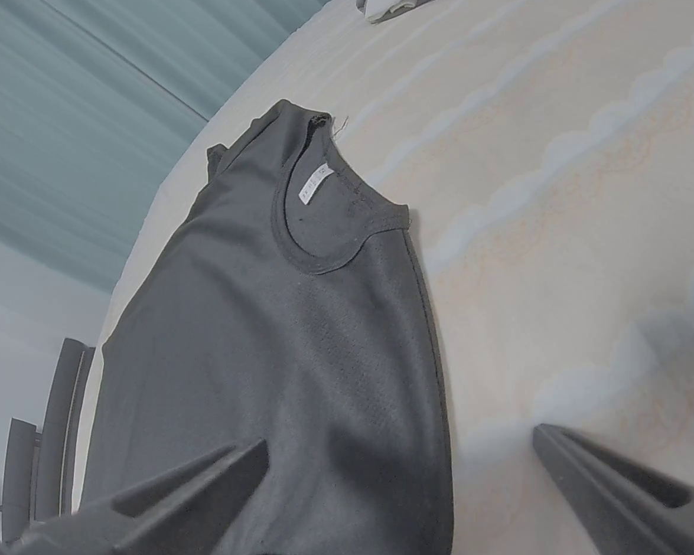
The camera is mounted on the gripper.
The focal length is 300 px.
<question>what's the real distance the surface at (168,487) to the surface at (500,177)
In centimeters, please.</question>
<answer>15.6</answer>
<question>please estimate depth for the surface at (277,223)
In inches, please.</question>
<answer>8.9</answer>
